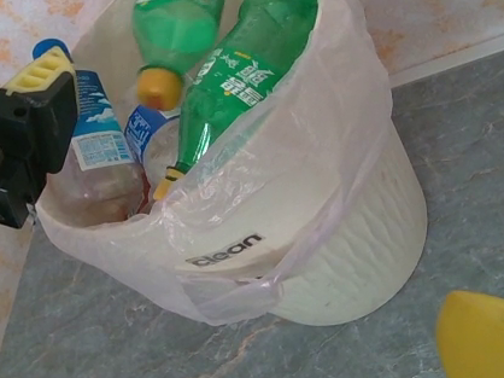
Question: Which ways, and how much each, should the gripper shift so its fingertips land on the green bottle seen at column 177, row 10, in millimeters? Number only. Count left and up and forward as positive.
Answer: (15, 11, 245)

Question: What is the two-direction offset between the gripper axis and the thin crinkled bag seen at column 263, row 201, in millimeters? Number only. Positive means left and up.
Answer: (-32, -62)

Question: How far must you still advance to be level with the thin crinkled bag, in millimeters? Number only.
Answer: 133

